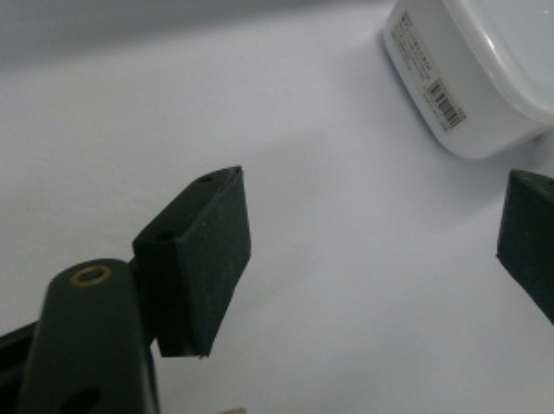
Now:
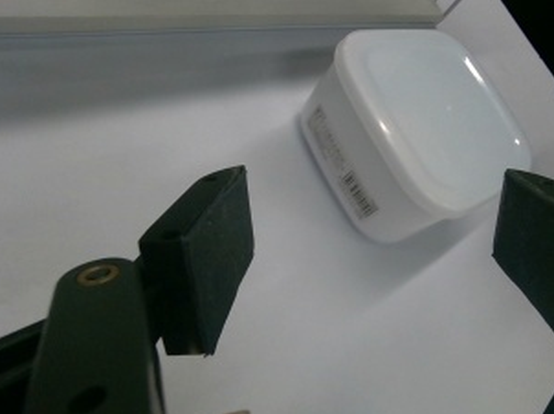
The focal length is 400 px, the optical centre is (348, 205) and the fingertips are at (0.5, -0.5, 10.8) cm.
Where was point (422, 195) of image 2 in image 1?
[521, 97]
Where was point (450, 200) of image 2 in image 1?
[550, 103]
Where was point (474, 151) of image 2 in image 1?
out of view
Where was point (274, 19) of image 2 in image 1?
out of view
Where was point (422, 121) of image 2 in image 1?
[518, 21]
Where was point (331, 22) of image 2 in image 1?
out of view
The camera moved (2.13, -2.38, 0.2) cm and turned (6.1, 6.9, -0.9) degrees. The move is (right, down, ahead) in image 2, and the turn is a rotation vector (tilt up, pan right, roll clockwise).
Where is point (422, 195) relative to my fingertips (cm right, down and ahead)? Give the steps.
Same point in image 1: (521, 97)
Lens distortion: small
Corrected for the turn = (521, 97) rotated by (-6.1, -6.9, 0.9) degrees = (465, 147)
Parallax in y = 147 - 195 = -48 px
Pixels from centre = 147 - 205 = -58 px
Depth = (focal length * move down - pixels from centre * move ahead) / parallax = (400 * (-2.38) - (-58) * 0.2) / (-48) = (-952 - (-11.6)) / (-48) = -940.4 / (-48) = 19.6 cm
Right of the camera = (x - centre x) * depth / focal length = (422 - 348) * 19.6 / 400 = 3.6 cm
Down from the camera = (y - centre y) * depth / focal length = (195 - 205) * 19.6 / 400 = -0.5 cm
Offset = (right, down, depth) - fingertips = (3.6, -0.5, 19.6) - (0.5, -0.5, 10.8) = (3.1, 0.0, 8.8) cm
Between the fingers? no
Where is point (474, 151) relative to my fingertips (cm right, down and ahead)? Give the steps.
Same point in image 1: out of view, so can't triangulate
Estimated depth ~ 22.2 cm
Right of the camera = (x - centre x) * depth / focal length = (474 - 348) * 22.2 / 400 = 7.0 cm
Down from the camera = (y - centre y) * depth / focal length = (151 - 205) * 22.2 / 400 = -3.0 cm
Offset = (right, down, depth) - fingertips = (7.0, -3.0, 22.2) - (0.5, -0.5, 10.8) = (6.5, -2.5, 11.4) cm
Between the fingers? no
